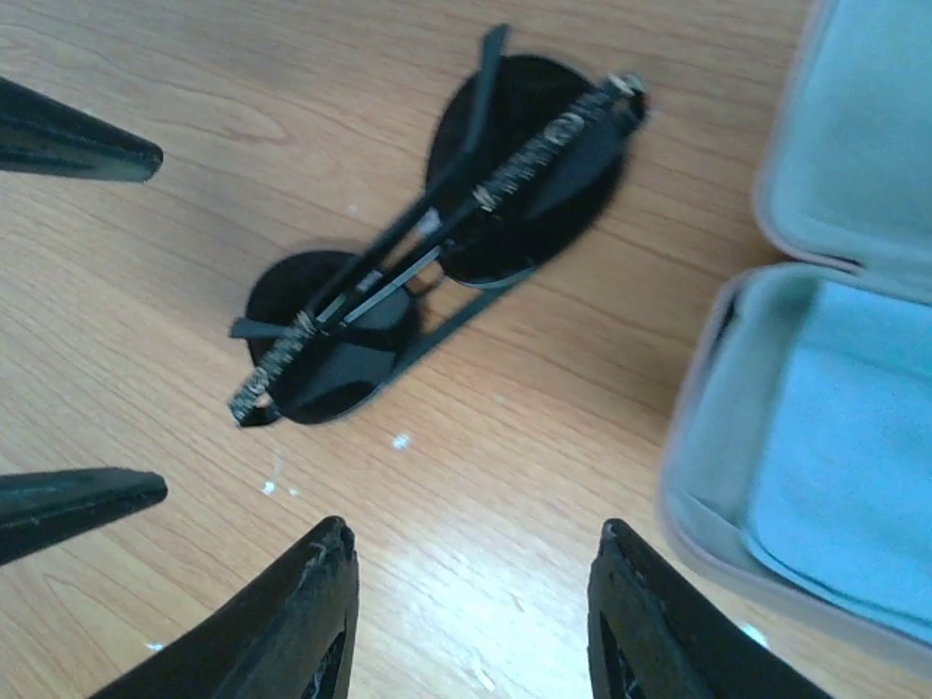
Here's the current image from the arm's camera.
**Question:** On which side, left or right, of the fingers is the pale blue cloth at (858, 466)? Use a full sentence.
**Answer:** With the gripper as reference, the pale blue cloth at (858, 466) sits to the right.

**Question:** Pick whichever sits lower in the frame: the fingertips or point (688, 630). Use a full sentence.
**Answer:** In the frame, point (688, 630) appears lower than the fingertips.

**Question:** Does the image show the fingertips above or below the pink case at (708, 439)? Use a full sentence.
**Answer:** In the image, the fingertips are below the pink case at (708, 439).

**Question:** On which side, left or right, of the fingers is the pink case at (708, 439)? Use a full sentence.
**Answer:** With the gripper as reference, the pink case at (708, 439) sits to the right.

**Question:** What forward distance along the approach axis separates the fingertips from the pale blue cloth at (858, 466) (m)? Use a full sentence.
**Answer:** The pale blue cloth at (858, 466) lies ahead of the gripper tips, along the gripper axis, by 0.017 m.

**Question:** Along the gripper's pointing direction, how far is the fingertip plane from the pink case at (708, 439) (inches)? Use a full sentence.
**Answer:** Moving straight along its axis, the tool tip reaches the level of the pink case at (708, 439) after 0.9 in.

